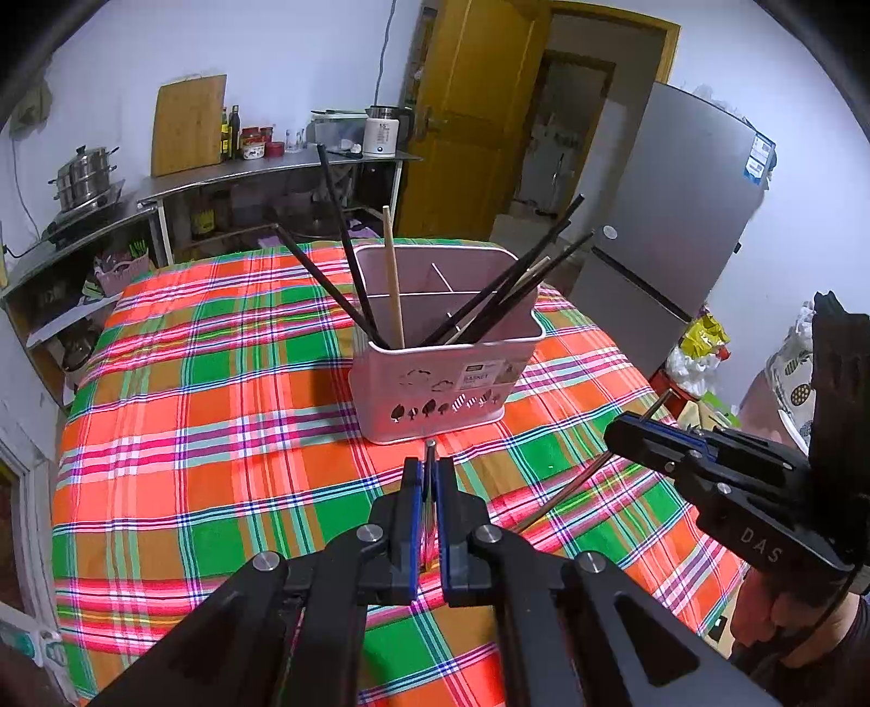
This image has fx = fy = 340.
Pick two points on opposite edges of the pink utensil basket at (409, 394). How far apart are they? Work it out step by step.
Real span ≈ 17.1 cm
Edges: (428, 245), (459, 429)
Span in pixels = √((459 − 428)² + (429 − 245)²) = 187 px
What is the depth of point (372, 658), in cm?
16.7
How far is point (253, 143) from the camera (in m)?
1.023
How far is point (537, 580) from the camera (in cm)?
6.1
